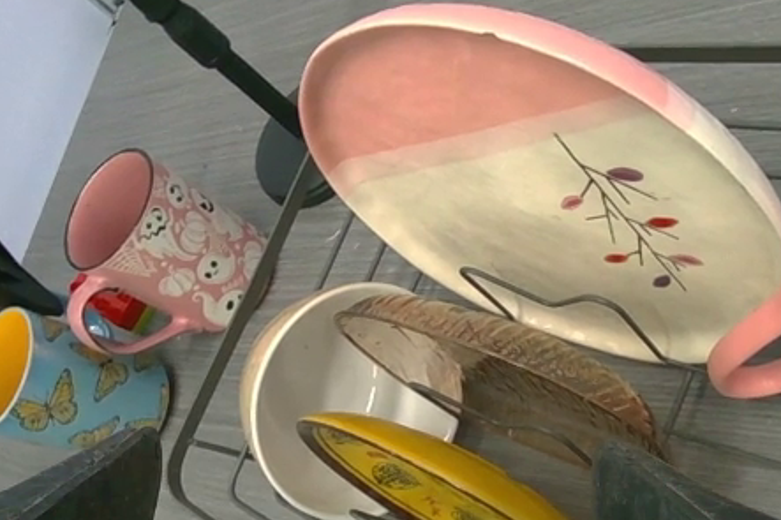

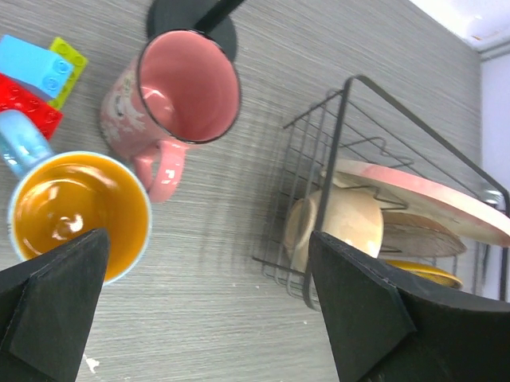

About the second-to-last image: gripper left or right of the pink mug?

right

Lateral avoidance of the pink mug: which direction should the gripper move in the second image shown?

right

